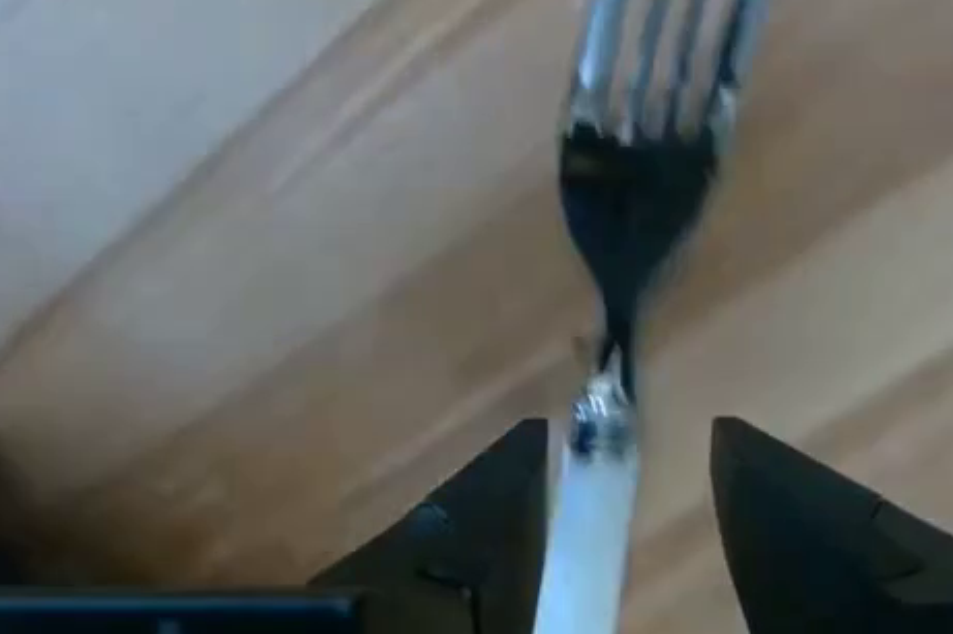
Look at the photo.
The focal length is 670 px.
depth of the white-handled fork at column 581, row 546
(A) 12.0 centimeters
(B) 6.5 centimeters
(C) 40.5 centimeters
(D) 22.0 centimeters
A
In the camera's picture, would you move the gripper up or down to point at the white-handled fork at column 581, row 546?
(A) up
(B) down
B
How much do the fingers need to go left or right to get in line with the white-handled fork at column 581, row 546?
Left by 0.9 centimeters.
